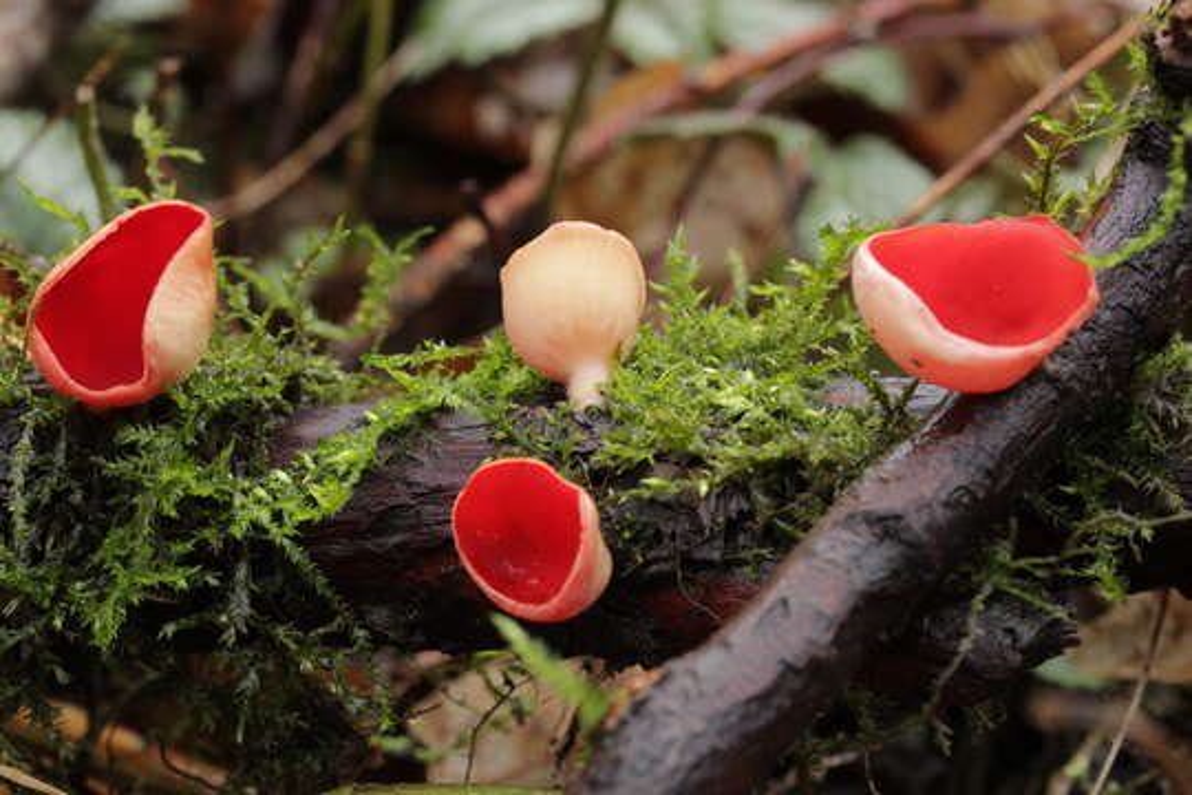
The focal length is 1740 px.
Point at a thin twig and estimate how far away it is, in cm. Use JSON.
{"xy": [1023, 120], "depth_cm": 30.1}
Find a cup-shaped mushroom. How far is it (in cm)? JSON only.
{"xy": [972, 299], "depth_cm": 22.2}
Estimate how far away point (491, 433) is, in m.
0.232
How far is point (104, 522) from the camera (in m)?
0.233
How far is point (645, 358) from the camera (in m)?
0.240
